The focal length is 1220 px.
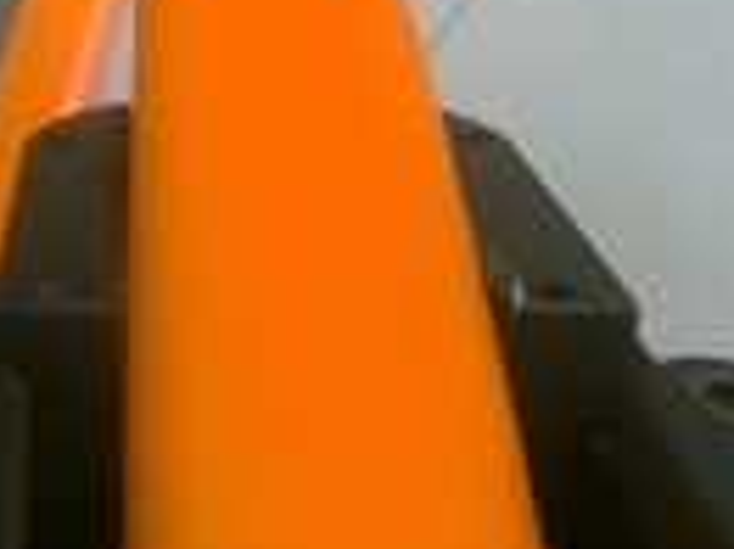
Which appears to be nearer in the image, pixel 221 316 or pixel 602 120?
pixel 221 316

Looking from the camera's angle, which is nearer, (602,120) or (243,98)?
(243,98)

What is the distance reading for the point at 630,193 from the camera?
0.700 ft

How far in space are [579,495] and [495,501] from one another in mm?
13

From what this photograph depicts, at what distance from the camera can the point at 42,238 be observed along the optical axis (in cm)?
8.5

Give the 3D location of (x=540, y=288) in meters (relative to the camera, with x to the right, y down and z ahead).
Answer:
(0.011, 0.001, 0.085)

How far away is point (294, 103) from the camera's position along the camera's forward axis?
89mm

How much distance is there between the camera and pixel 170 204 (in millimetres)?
83

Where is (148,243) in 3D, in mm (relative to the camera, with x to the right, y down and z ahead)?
(-15, -2, 82)

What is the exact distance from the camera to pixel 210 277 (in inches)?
3.11

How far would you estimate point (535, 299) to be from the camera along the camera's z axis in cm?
8.5

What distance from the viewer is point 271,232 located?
8.1cm

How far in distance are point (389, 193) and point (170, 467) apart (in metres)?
0.025

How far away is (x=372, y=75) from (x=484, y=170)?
0.043 ft

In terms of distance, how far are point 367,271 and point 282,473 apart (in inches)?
0.61

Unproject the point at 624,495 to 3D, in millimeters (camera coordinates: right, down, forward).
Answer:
(15, 13, 78)

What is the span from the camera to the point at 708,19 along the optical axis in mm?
239

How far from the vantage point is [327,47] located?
92 millimetres

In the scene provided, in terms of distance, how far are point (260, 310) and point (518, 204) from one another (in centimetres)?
2.6
